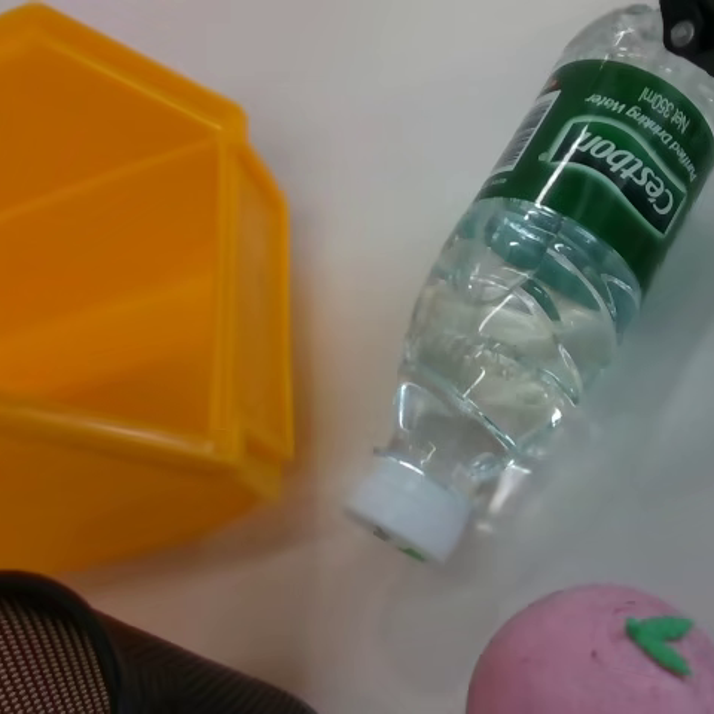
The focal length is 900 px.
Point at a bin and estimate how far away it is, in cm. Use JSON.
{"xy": [128, 342], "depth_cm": 35.7}
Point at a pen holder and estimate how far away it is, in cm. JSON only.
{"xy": [82, 655], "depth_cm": 18.0}
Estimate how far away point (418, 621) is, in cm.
26.8
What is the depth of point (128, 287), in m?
0.357
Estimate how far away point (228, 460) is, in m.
0.236
